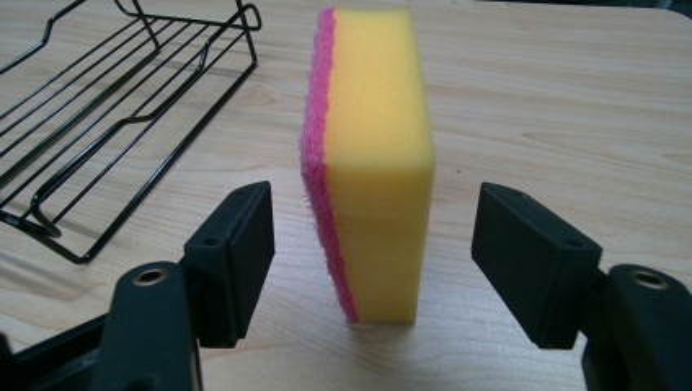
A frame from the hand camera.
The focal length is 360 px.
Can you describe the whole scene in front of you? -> A yellow sponge with a pink scouring layer stands upright on a light wood-grain surface, between my two black gripper fingers. A black wire rack sits on the left.
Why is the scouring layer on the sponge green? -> It's pink, not green.
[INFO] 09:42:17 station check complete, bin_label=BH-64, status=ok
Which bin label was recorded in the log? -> The recorded bin label was BH-64.
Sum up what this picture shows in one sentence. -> My open gripper is facing an upright yellow and pink sponge on a light wood-grain surface, with a black wire rack off to the left.
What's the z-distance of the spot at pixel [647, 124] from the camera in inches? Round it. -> 9
